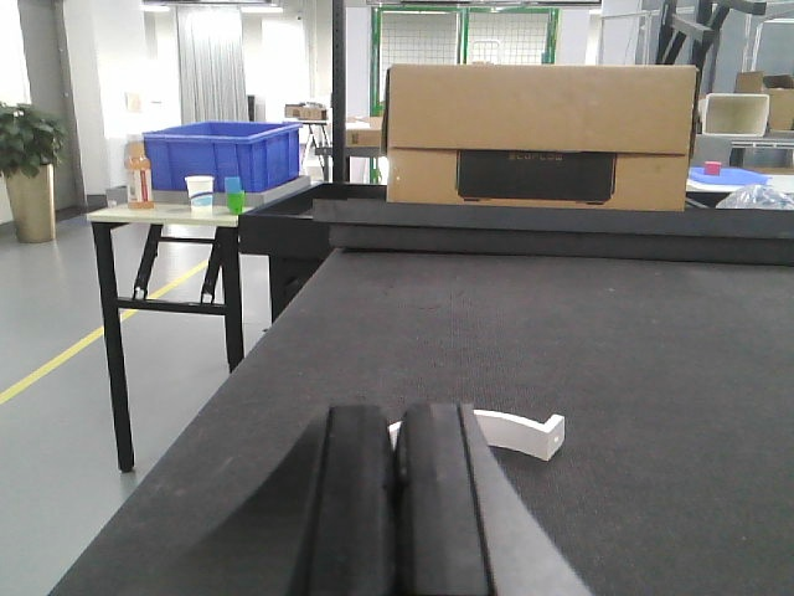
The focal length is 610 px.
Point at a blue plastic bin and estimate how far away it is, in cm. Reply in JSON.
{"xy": [257, 152], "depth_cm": 172.7}
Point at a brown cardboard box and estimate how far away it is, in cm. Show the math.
Pixel: (539, 114)
Opposite edges: (387, 136), (690, 138)
Size in the image = √((690 - 387)² + (138 - 136)²) = 303 px
Actual size ≈ 48.7 cm
Distance = focal length × actual size / size in the image = 610 × 48.7 / 303 = 98.0 cm
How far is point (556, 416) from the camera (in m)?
0.444
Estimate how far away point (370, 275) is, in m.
0.901
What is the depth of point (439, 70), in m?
1.010
